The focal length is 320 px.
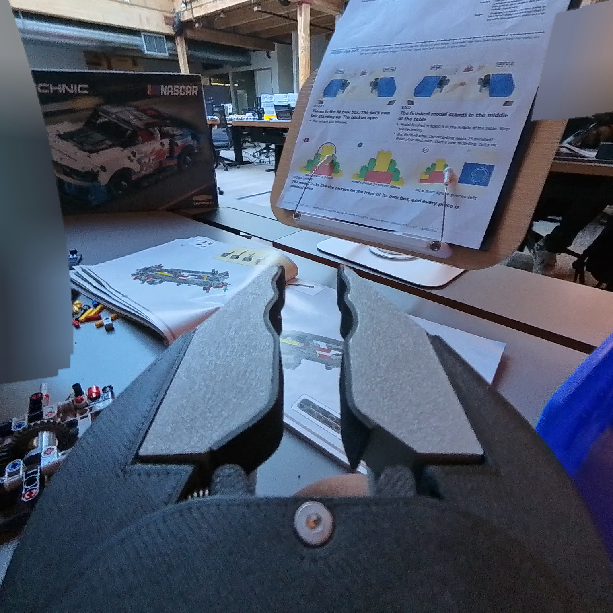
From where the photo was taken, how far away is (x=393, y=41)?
40.9 centimetres

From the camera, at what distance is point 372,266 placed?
1.558 feet

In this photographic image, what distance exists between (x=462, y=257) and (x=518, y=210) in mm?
69

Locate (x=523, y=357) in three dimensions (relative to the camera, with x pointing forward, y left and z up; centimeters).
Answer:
(30.3, -20.5, -4.8)

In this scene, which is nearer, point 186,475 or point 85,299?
point 186,475

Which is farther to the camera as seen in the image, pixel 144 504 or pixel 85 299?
pixel 85 299

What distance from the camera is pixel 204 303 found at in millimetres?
358

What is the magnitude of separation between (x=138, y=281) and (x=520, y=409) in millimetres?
435

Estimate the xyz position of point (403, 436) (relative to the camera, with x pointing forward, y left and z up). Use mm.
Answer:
(67, -20, -27)

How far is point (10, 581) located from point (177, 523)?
0.079 ft

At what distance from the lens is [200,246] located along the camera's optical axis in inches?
20.94

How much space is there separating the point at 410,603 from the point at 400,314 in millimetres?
72

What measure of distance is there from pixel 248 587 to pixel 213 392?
0.131ft

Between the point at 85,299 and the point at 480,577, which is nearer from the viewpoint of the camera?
the point at 480,577

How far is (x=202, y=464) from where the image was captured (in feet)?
0.208

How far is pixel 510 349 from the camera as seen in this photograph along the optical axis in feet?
1.028

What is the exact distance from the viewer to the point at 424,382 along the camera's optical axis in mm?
79

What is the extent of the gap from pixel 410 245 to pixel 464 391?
313 mm

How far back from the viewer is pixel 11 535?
18.1cm

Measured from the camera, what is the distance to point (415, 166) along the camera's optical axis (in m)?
0.382

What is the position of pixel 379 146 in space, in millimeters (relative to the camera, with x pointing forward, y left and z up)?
(406, -93, 204)
